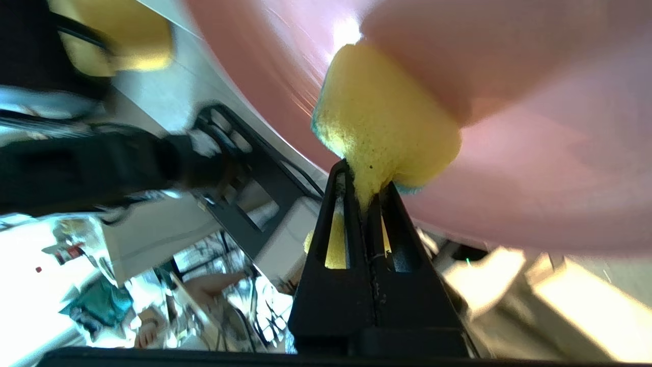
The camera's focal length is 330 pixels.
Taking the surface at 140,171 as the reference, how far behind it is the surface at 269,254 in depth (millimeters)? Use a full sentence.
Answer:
The depth offset of the surface at 269,254 relative to the surface at 140,171 is 99 mm.
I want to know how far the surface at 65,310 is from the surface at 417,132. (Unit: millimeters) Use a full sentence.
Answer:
In the real scene, the surface at 65,310 and the surface at 417,132 are separated by 4210 mm, point to point.
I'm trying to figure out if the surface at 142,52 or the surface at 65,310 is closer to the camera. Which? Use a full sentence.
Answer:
In this photo, of the surface at 142,52 and the surface at 65,310, the one closer to the camera is the surface at 142,52.
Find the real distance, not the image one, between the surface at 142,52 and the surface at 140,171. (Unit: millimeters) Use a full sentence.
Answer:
The distance of the surface at 142,52 from the surface at 140,171 is about 1762 mm.
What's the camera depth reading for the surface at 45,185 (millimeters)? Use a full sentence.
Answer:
Looking through the camera, the surface at 45,185 is about 293 mm away.
